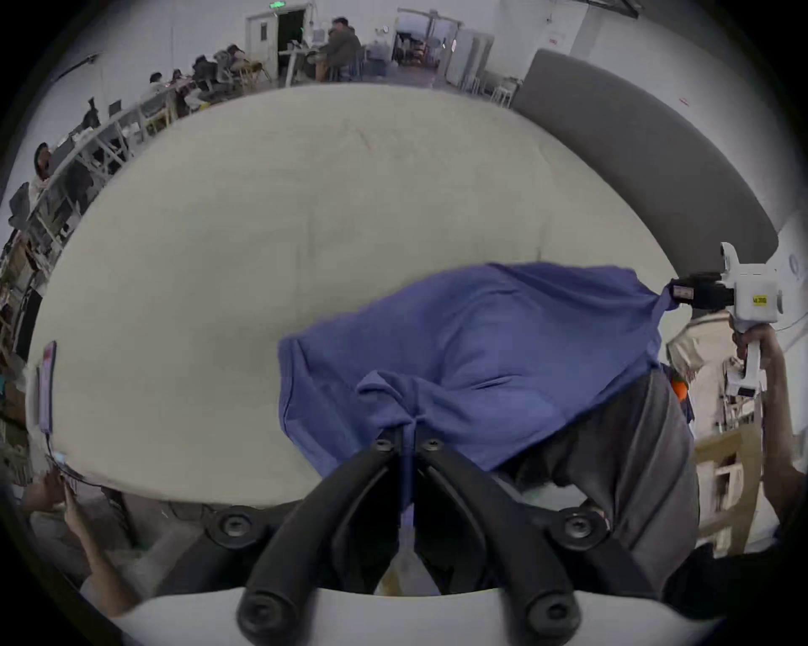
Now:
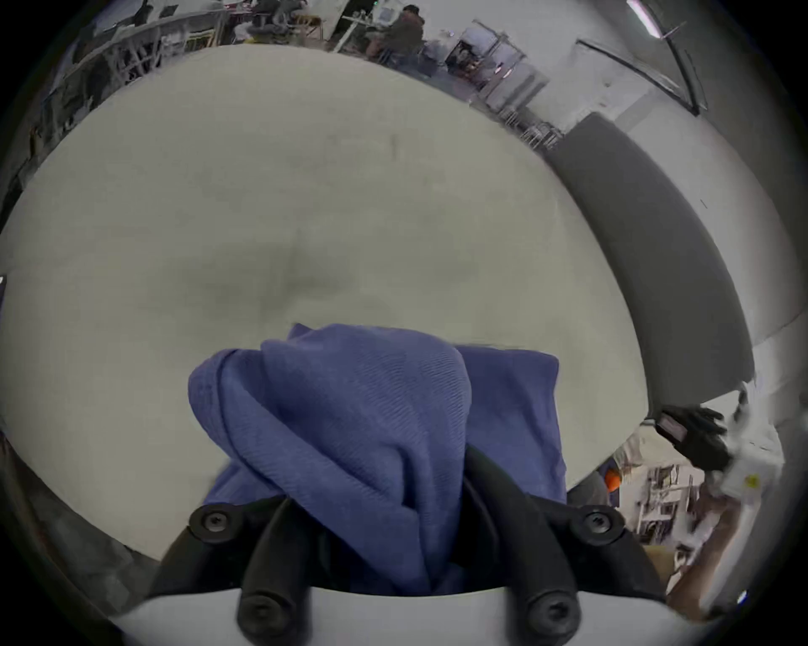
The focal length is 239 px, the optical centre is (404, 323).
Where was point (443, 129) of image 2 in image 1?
[413, 116]
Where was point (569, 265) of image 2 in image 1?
[564, 189]
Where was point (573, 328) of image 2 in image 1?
[584, 235]
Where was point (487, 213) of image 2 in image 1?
[472, 165]
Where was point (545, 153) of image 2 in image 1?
[514, 106]
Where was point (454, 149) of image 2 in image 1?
[428, 128]
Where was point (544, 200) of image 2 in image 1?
[524, 145]
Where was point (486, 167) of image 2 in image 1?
[460, 133]
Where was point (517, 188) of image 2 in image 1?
[495, 142]
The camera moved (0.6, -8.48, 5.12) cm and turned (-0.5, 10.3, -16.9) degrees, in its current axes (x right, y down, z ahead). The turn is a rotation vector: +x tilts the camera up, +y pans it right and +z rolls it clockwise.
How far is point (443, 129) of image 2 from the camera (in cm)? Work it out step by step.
Match in image 1: (413, 116)
Lens distortion: too large to triangulate
Depth by eye ≈ 46.8 cm
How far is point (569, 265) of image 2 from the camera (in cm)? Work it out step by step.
Match in image 1: (564, 189)
Lens distortion: too large to triangulate
Depth by eye ≈ 47.5 cm
